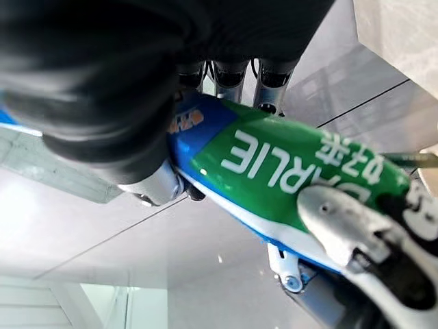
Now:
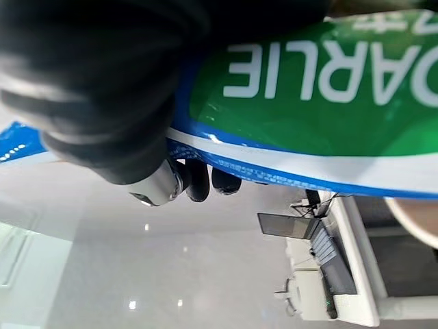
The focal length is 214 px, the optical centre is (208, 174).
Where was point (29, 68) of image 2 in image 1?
on the gripper
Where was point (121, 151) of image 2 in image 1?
on the gripper
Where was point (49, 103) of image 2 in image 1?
on the gripper
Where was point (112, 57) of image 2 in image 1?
on the gripper
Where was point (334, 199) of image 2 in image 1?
hidden
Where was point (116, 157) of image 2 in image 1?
on the gripper
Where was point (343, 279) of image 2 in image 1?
out of view
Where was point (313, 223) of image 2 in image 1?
hidden
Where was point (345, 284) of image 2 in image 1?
out of view
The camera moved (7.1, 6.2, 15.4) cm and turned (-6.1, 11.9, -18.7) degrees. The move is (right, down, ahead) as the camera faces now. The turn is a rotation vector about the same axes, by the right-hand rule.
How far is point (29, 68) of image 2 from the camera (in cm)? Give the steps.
Same point in image 1: it moves with the camera, so can't triangulate
Estimated depth ≈ 5.1 cm
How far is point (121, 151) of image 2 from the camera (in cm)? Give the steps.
Same point in image 1: it moves with the camera, so can't triangulate
Estimated depth ≈ 7.7 cm
